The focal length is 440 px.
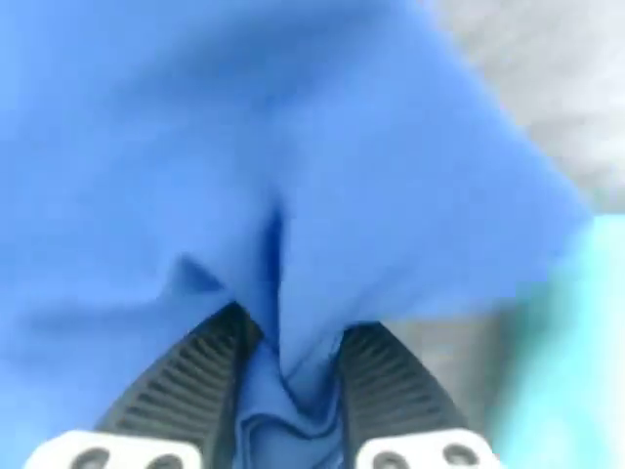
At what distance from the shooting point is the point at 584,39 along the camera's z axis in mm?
134

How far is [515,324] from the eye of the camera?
6.03 inches

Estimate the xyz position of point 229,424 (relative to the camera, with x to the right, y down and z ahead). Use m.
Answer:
(-0.019, 0.039, 0.092)

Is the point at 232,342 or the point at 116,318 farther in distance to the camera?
the point at 116,318

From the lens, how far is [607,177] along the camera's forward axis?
148 millimetres

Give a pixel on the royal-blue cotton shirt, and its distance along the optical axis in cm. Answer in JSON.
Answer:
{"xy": [294, 147], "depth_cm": 12.2}

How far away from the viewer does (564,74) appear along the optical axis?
5.39 inches

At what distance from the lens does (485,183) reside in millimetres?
121

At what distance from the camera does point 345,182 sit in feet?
0.397

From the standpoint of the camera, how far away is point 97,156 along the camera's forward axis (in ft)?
0.403

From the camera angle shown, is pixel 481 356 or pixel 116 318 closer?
pixel 116 318

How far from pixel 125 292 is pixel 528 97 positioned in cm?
13.6

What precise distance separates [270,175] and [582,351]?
102 mm

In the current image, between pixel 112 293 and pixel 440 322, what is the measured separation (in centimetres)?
10.8

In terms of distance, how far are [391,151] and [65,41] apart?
89 millimetres

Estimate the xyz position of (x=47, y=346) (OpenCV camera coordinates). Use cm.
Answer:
(-8.2, 3.3, 13.2)

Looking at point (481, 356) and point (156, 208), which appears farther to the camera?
point (481, 356)

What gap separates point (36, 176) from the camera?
122mm
